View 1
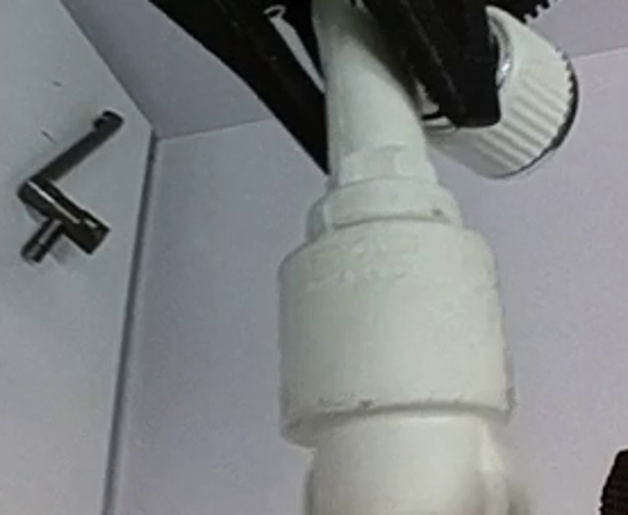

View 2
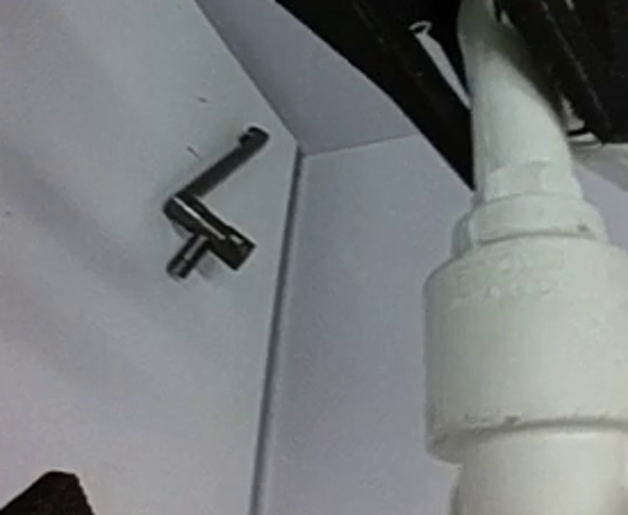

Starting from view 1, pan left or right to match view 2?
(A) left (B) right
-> (A)
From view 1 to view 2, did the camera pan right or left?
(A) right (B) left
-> (B)
